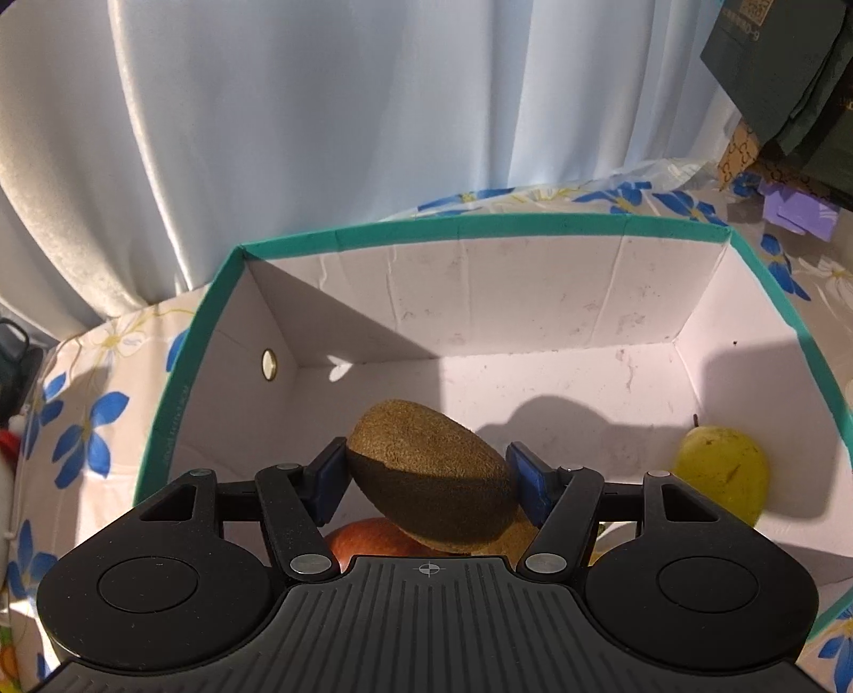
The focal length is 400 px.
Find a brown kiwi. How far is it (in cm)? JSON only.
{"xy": [432, 469], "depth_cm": 11.8}
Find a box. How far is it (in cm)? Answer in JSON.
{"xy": [480, 227], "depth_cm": 18.6}
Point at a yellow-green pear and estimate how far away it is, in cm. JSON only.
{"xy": [725, 475], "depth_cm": 14.3}
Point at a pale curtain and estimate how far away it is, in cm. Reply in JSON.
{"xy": [320, 134], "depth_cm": 29.2}
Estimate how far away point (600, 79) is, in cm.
30.3
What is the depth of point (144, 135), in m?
0.204
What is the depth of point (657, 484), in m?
0.081
